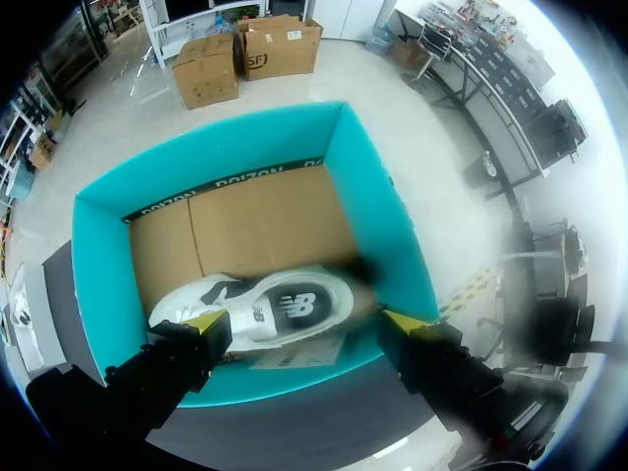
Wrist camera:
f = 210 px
Is pixel (263, 79) further back in the scene than pixel (318, 214)? Reply YES or NO.

YES

how far is it pixel (263, 79) to pixel (224, 104)
No need to be exact.

0.4 meters

How distant is pixel (314, 81) from pixel (346, 206)? No need to be exact.

1.7 meters

